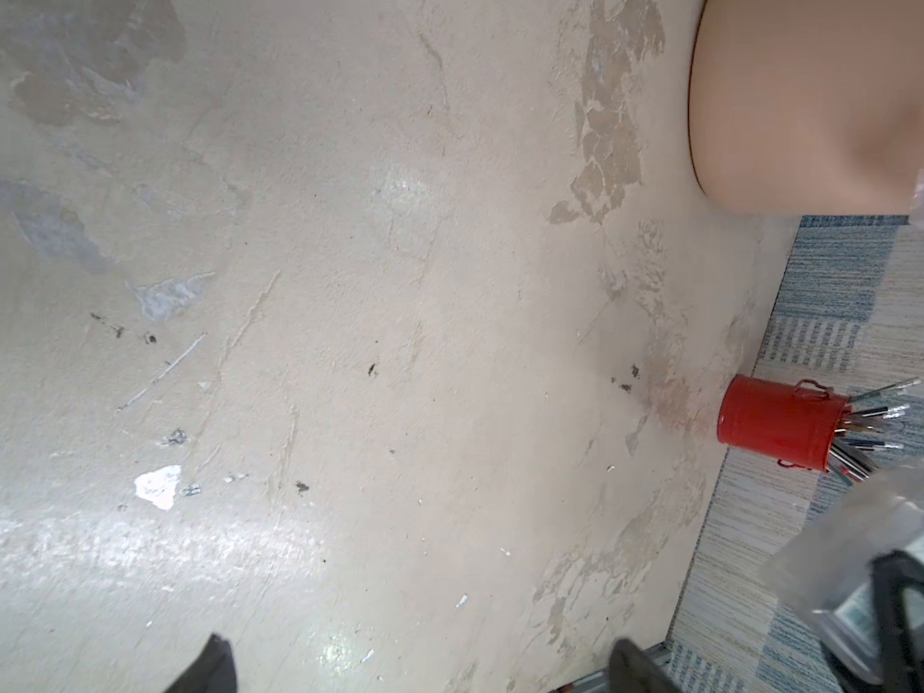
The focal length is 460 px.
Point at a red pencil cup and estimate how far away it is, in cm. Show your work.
Pixel: (782, 421)
Opposite edges: (769, 455), (789, 385)
Span in pixels = √((789 - 769)² + (455 - 385)²) = 73 px
Actual span ≈ 8.5 cm
Distance = focal length · actual span / span in pixels = 460 · 8.5 / 73 = 53.6 cm
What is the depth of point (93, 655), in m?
0.184
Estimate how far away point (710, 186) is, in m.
0.417
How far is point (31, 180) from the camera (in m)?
0.142
